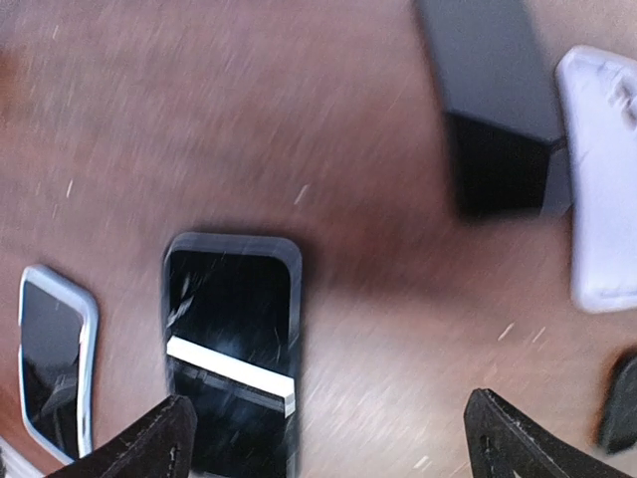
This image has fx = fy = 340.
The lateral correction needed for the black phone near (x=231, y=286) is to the left.
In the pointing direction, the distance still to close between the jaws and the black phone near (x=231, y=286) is 3.0 inches.
